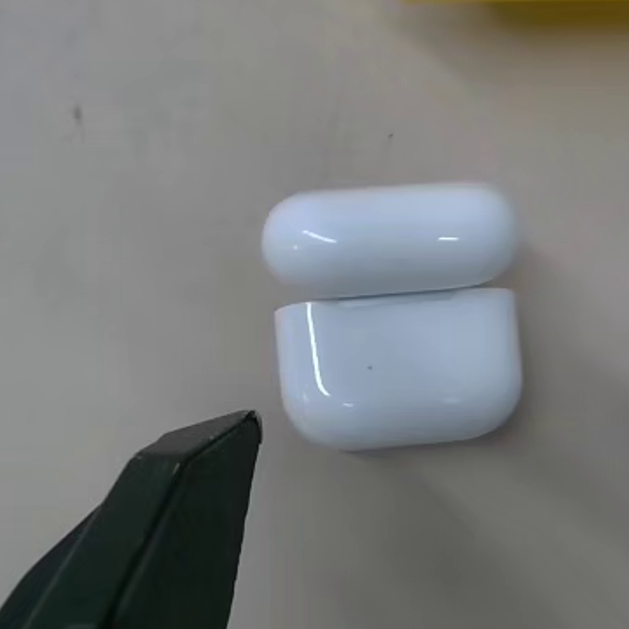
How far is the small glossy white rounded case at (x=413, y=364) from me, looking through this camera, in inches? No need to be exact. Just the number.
5
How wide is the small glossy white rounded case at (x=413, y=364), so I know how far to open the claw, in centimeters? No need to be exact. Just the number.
5
